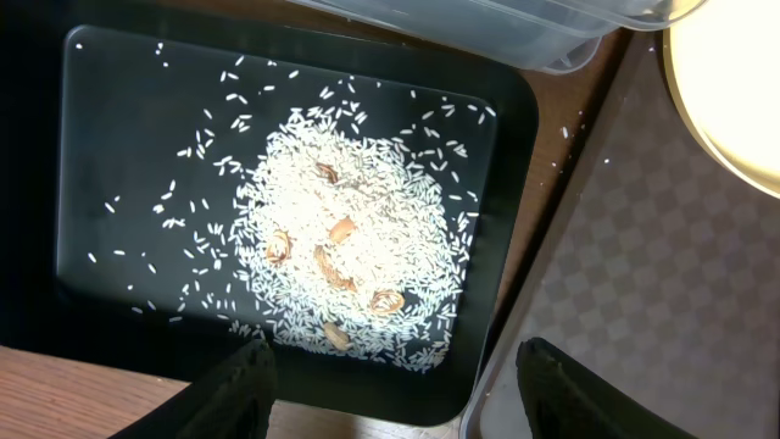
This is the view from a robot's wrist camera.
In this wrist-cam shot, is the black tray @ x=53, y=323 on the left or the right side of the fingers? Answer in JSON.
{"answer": "left"}

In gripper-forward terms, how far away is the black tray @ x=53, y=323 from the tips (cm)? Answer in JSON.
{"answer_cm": 11.3}

